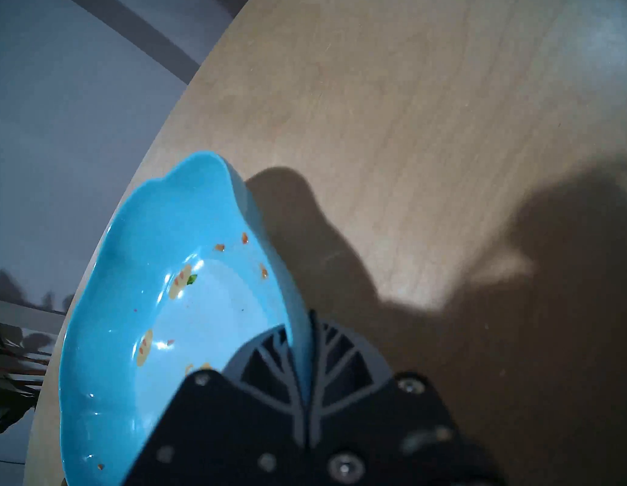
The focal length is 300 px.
| point (377, 39) / point (184, 334) distance (centimeters) | 23 |
| distance between point (564, 435) and point (239, 91) (centimeters) | 31 |
| 3D dist point (47, 289) to point (529, 365) (centimeters) | 181 |
| point (566, 352) depth estimate (centimeters) | 9 |
| range to point (184, 334) (centimeters) | 18 |
| point (564, 435) depth (centimeters) | 8 |
| point (377, 39) distance to camera (centimeters) | 18 |
